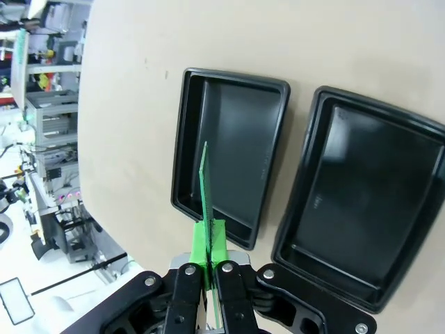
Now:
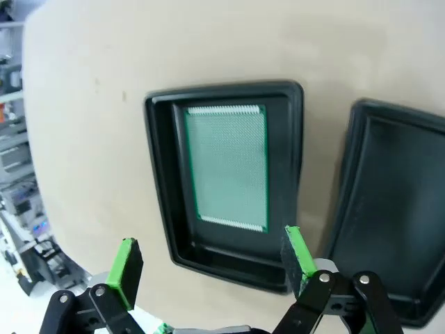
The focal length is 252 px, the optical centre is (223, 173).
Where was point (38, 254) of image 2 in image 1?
[57, 221]
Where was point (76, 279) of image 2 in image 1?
[88, 255]
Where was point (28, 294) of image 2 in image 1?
[39, 258]
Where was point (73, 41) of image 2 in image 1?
[132, 26]
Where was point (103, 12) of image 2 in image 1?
[160, 8]
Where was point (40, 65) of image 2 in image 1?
[101, 41]
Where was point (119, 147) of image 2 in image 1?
[154, 114]
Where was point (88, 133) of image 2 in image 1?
[132, 100]
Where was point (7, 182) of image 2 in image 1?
[43, 146]
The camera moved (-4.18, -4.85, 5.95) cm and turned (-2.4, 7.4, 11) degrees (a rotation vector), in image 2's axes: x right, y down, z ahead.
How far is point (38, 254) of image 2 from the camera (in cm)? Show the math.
In image 1: (57, 221)
Lens distortion: too large to triangulate
Depth by eye ≈ 199.5 cm
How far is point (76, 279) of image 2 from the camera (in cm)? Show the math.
In image 1: (88, 255)
Lens distortion: too large to triangulate
Depth by eye ≈ 268.5 cm
